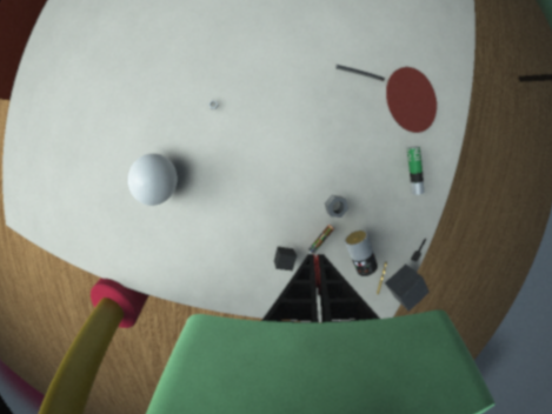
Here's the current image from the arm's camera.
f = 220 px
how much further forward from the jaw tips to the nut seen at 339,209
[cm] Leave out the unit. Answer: 13.4
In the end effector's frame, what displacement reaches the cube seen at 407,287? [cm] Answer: 15.9 to the right, then 14.6 down, then 11.1 forward
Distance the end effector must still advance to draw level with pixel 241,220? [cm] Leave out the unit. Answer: 10.8
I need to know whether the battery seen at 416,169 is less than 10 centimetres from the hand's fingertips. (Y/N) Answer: N.
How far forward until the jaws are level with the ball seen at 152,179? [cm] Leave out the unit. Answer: 4.2
